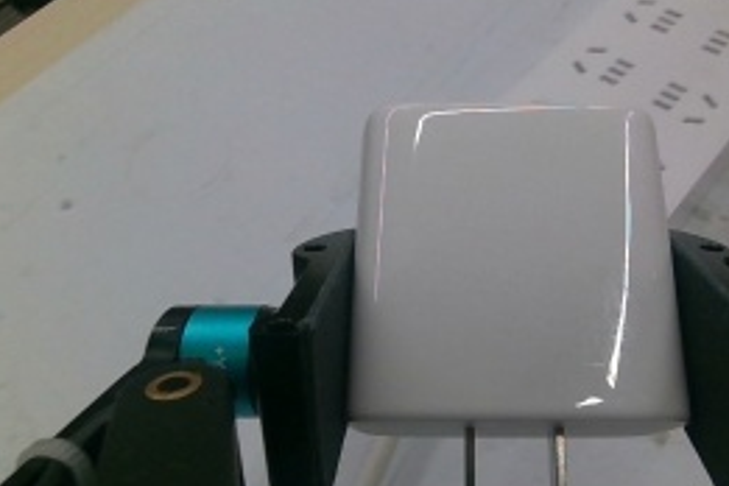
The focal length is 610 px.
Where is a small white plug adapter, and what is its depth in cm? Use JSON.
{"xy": [515, 317], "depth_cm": 9.5}
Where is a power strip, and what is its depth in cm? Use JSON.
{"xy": [685, 51], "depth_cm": 26.3}
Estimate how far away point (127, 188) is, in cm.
28.2
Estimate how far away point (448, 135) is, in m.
0.110
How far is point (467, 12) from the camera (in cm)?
33.6
